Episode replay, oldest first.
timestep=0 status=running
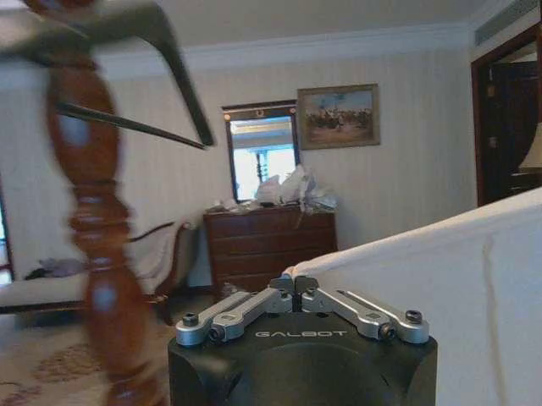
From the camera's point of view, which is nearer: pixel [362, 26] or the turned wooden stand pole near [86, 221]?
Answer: The turned wooden stand pole near [86, 221]
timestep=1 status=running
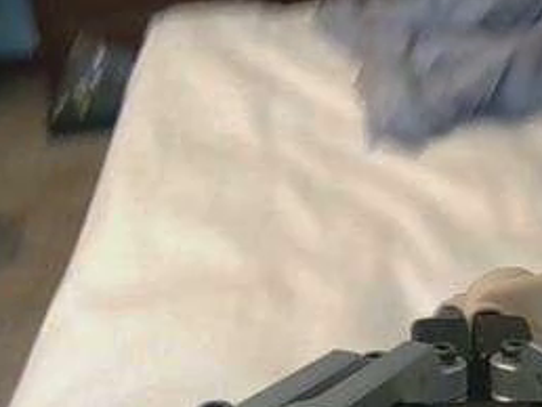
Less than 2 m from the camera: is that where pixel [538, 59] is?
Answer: Yep
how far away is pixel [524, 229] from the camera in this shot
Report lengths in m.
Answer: 0.73 m
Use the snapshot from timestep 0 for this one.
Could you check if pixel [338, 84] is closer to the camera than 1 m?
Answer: Nope
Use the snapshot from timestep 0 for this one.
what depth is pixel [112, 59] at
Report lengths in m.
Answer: 3.30 m
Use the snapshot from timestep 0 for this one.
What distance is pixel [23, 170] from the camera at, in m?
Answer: 3.39 m
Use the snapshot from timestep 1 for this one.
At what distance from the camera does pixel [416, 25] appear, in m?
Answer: 1.11 m
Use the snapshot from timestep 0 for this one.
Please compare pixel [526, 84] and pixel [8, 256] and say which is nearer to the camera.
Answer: Pixel [526, 84]
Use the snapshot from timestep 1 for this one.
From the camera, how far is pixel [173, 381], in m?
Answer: 0.62 m
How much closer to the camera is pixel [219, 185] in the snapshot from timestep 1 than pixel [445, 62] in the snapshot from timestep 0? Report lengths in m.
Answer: 2.43 m
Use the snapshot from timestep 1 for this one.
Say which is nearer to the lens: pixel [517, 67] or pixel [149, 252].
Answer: Pixel [149, 252]
